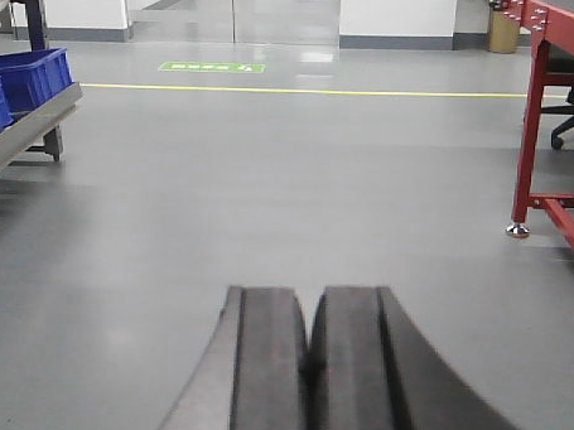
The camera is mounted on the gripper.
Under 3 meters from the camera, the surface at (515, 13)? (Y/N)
Y.

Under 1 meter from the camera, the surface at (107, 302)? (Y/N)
N.

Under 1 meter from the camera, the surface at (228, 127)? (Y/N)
N.

